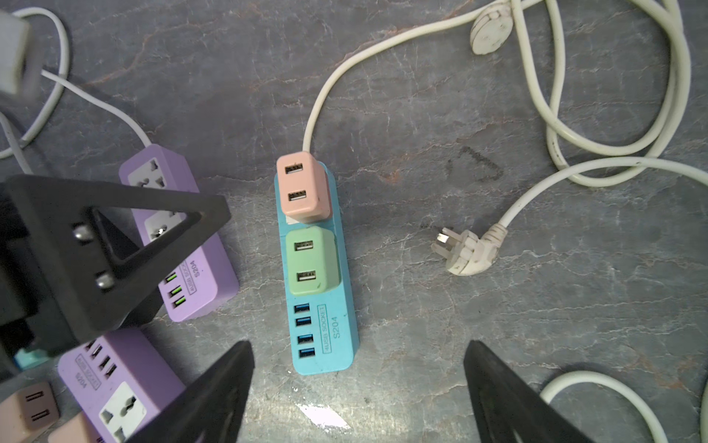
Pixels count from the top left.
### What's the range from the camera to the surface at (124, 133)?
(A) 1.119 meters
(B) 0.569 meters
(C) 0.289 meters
C

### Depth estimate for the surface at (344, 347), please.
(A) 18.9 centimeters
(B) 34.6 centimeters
A

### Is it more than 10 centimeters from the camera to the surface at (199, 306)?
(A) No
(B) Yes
B

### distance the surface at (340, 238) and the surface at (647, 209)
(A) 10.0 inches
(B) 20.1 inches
A

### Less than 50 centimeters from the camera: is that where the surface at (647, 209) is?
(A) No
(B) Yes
B

